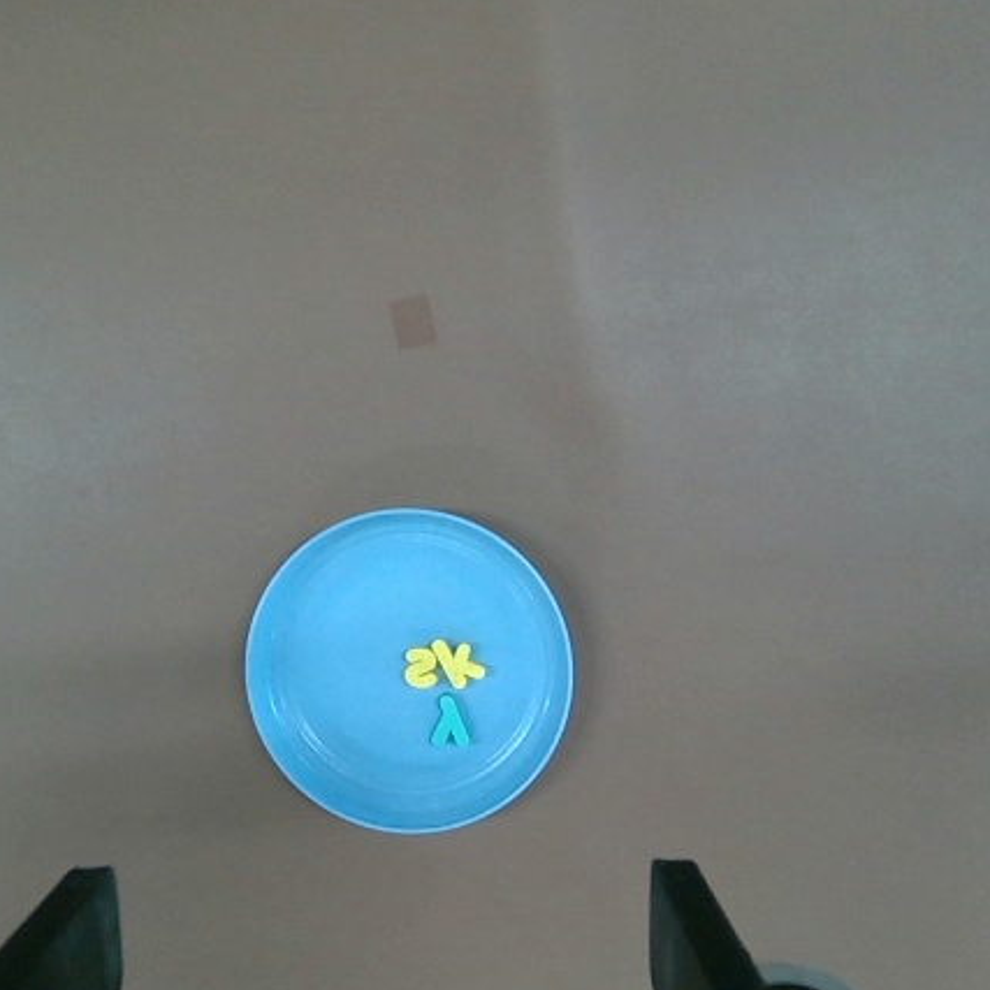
The forward offset of the blue plate at 409,729 from the gripper's fingertips along the approach axis is 0.389 metres.
